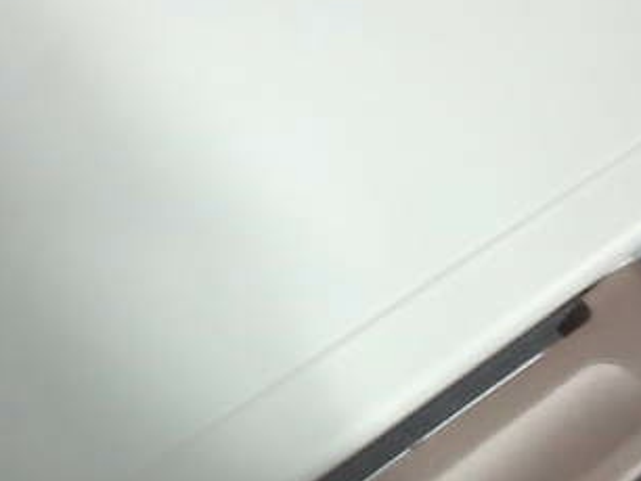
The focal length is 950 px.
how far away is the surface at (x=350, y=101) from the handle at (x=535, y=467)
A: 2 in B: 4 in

A

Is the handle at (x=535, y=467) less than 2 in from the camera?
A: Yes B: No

B

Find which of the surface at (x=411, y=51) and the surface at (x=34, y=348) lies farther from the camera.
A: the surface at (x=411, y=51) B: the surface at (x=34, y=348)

A

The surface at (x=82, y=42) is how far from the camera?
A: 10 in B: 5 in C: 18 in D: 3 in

B

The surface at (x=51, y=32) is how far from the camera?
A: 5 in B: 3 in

A

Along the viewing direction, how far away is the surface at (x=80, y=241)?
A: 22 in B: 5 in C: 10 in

B

